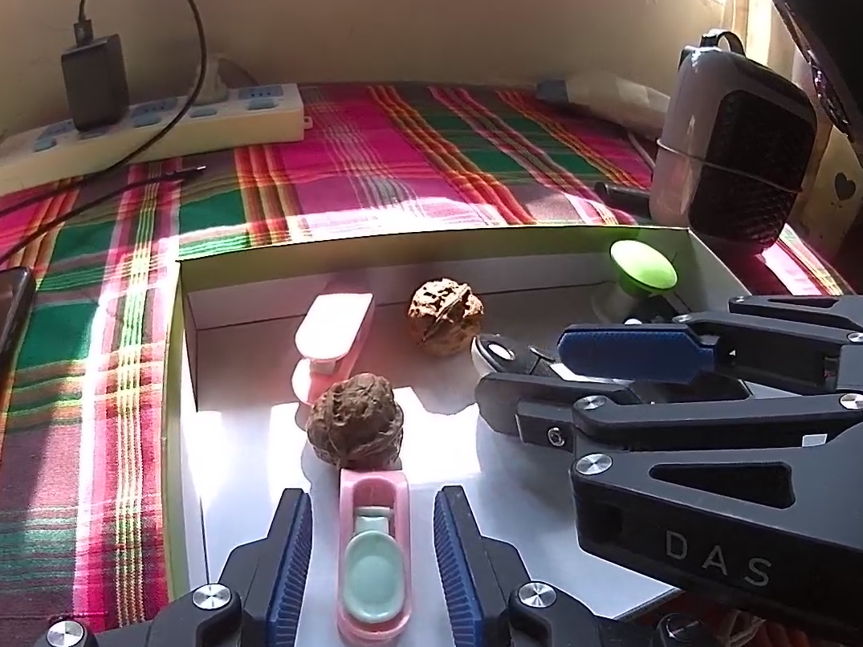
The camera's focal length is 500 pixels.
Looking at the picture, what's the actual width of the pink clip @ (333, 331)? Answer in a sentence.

It measures about 21 millimeters.

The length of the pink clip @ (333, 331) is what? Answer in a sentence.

I'd put the pink clip @ (333, 331) at 42 millimeters.

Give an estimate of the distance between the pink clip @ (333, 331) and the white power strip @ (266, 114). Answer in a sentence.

It comes to 226 millimeters.

